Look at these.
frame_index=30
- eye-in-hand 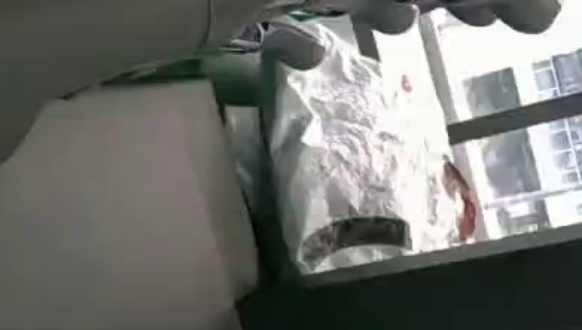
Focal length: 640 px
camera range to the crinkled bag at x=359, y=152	45.1 cm
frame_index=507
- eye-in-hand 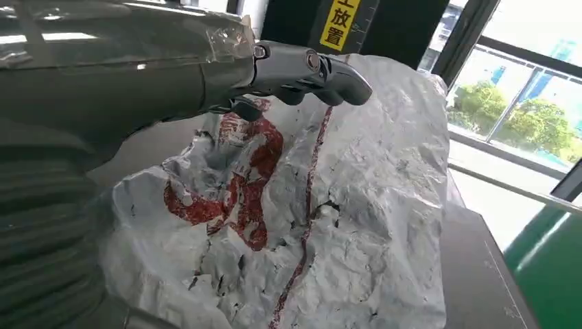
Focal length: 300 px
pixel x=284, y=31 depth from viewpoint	24.2 cm
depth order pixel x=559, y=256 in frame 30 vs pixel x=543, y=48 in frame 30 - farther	Pixel x=543, y=48 in frame 30
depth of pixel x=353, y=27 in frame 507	23.4 cm
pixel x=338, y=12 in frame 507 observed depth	23.0 cm
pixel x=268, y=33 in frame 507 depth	24.7 cm
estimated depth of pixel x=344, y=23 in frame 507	23.4 cm
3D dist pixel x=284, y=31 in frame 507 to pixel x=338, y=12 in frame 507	4.5 cm
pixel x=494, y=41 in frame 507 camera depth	177.3 cm
